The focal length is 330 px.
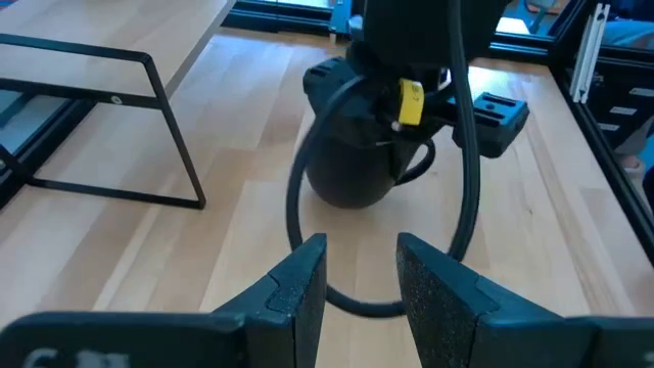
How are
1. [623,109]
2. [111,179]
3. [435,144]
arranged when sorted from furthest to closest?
[623,109], [435,144], [111,179]

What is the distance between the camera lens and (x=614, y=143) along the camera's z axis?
718mm

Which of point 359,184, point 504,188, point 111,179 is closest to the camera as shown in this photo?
point 359,184

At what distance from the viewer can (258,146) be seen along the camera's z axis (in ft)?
1.437

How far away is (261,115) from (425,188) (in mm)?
252

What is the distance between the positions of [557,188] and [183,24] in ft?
1.591

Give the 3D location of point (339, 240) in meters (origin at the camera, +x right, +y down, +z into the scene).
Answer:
(0.011, 0.058, 0.359)

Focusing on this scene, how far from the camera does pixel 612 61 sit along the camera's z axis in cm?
60.1

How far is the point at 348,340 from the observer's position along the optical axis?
0.296m

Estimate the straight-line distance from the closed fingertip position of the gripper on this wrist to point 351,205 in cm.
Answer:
23.2

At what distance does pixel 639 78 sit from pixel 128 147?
34.00 inches

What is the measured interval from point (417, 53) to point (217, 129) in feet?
1.155

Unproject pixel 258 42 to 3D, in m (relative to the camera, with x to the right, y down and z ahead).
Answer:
(-0.131, -0.263, 0.598)

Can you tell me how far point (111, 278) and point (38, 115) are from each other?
0.262m

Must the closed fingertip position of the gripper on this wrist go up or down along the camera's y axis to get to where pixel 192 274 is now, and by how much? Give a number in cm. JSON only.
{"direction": "down", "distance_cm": 6.6}

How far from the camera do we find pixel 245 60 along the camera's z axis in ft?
1.841

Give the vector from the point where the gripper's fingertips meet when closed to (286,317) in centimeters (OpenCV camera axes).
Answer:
(-1.7, 0.3, -5.4)

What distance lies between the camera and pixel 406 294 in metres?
0.095

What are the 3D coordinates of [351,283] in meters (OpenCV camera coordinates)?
(0.021, 0.096, 0.329)

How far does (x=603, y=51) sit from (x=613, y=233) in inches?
16.17

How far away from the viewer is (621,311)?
1.090ft

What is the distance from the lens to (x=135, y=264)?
32.5 centimetres

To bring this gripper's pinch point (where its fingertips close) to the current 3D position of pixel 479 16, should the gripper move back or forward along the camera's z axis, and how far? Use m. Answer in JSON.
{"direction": "forward", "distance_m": 0.039}

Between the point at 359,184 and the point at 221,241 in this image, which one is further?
the point at 221,241

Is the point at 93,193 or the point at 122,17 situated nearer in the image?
the point at 122,17

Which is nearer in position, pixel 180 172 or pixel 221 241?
pixel 221 241

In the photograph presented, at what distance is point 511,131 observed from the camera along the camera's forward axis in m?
0.215
